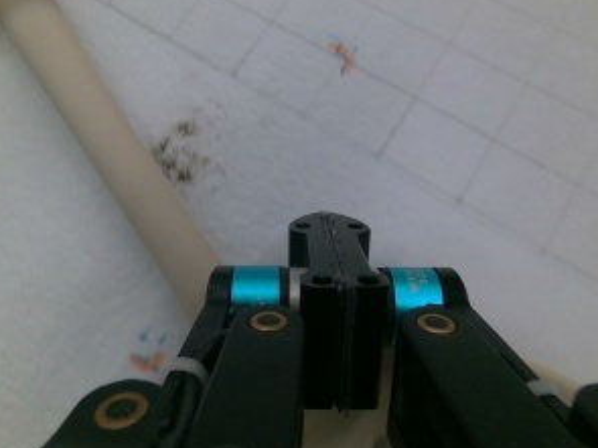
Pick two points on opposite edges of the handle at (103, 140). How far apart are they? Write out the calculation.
True size ≈ 1.4 cm
Edge pixels: (86, 152), (128, 124)
Apparent size = sqrt((128 - 86)^2 + (152 - 124)^2) = 50 px
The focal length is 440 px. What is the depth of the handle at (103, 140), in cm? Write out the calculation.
Depth = focal length * true size / apparent size = 440 * 1.4 / 50 = 12.3 cm
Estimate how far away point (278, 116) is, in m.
0.124
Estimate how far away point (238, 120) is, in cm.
12.4
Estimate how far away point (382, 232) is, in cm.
11.5
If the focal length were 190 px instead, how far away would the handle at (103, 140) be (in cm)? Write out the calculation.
Depth = focal length * true size / apparent size = 190 * 1.4 / 50 = 5.3 cm
